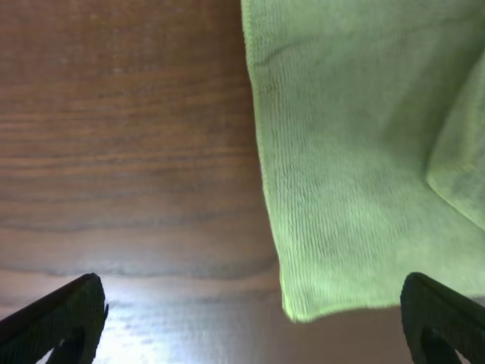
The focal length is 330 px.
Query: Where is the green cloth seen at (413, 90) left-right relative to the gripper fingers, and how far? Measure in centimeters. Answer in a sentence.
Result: Laterally, the green cloth seen at (413, 90) lies away from the gripper tips by 8.7 cm right.
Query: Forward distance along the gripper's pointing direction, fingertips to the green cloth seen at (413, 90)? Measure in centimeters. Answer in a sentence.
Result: The forward offset of the green cloth seen at (413, 90) from the gripper's fingertips along the gripper's axis is 10.5 cm.
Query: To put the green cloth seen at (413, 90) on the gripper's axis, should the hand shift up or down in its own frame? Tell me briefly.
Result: Move up.
